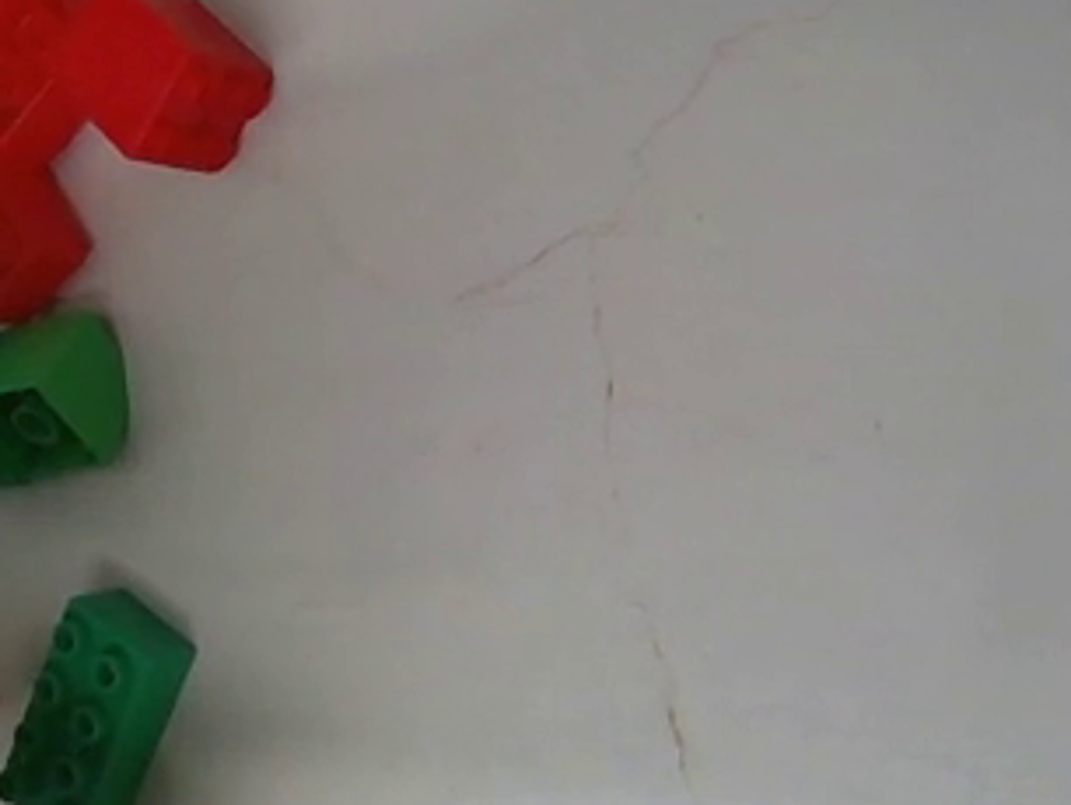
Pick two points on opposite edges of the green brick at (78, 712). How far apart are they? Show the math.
Physical size ≈ 3.5 cm
Edges: (34, 695), (158, 743)
Size in pixels = √((158 − 34)² + (743 − 695)²) = 133 px
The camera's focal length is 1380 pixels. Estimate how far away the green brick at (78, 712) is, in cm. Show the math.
Depth = focal length × physical size ÷ size in pixels = 1380 × 3.5 ÷ 133 = 36.3 cm
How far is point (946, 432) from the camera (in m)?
0.27
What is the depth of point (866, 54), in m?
0.27
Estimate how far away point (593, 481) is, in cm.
30.6
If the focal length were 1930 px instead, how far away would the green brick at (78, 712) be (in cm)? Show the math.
Depth = focal length × physical size ÷ size in pixels = 1930 × 3.5 ÷ 133 = 50.8 cm
